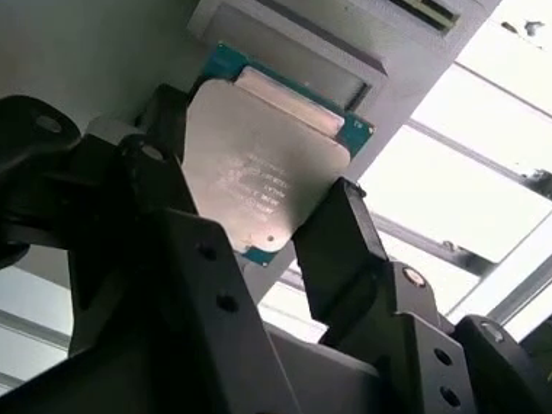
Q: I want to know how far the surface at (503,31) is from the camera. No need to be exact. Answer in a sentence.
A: It's about 18cm away.
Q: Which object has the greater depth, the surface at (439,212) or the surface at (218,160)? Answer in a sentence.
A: The surface at (439,212) sits farther back.
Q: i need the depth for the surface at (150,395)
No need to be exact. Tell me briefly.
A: Depth: 7cm.
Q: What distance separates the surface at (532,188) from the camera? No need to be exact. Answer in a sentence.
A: The depth is 21cm.
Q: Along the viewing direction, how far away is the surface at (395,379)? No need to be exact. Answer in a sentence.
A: That's 9cm.
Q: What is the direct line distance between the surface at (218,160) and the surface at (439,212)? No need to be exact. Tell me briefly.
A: About 10cm, straight-line.
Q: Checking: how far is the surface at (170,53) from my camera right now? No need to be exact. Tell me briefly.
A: Maybe 17cm.
